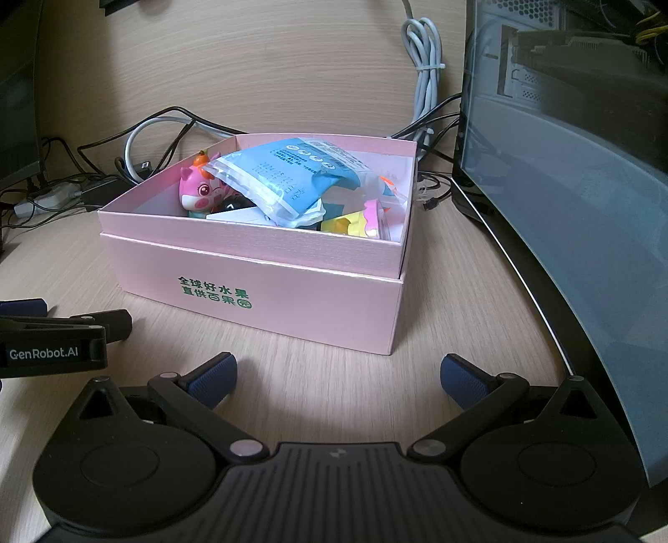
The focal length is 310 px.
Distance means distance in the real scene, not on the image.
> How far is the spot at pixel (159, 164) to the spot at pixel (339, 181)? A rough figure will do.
33 cm
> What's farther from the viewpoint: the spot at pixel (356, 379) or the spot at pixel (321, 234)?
the spot at pixel (356, 379)
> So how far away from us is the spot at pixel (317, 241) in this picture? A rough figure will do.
13 cm
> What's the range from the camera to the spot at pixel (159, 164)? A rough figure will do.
38 cm
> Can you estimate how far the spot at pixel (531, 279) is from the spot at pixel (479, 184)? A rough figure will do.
12 cm
